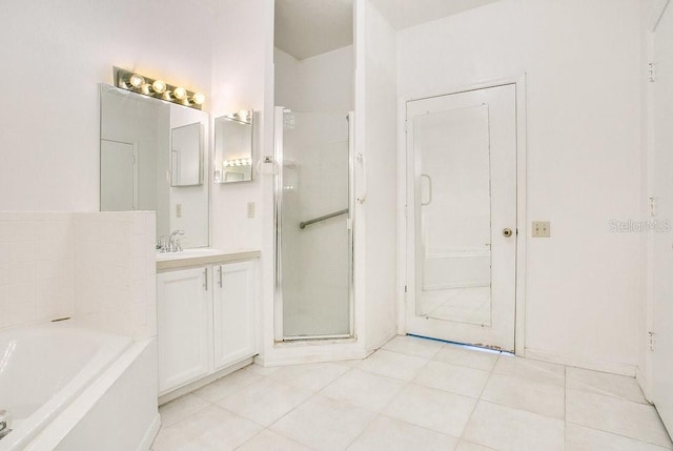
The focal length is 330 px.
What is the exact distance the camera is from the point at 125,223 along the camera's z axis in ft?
5.16

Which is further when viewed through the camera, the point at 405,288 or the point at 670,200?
the point at 405,288

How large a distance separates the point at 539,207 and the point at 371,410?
1.84 metres

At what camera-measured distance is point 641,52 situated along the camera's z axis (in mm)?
2088

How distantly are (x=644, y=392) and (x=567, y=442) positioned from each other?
84 centimetres

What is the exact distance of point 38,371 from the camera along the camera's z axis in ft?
4.85

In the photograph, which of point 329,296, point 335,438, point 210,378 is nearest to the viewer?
point 335,438

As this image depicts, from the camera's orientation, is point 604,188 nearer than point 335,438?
No

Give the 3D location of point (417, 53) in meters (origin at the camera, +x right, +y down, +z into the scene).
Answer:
(0.71, -1.51, 2.92)

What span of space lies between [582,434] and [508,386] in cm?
48

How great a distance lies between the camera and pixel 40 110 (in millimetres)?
1757

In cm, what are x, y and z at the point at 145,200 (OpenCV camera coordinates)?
(-128, -17, 224)

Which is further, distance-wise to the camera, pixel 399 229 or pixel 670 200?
pixel 399 229

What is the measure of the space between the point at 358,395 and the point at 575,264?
1.74 m

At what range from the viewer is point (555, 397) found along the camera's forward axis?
1.91 metres

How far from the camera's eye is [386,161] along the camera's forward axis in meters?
2.83

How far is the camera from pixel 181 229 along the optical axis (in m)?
2.46

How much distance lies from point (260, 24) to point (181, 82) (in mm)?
723

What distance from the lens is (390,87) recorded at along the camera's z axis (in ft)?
9.52

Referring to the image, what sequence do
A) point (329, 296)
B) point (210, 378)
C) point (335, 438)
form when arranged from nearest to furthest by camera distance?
1. point (335, 438)
2. point (210, 378)
3. point (329, 296)

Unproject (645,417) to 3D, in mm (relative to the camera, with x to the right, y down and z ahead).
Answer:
(1592, 992, 1719)

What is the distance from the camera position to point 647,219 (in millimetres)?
1968

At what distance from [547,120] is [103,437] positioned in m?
3.02
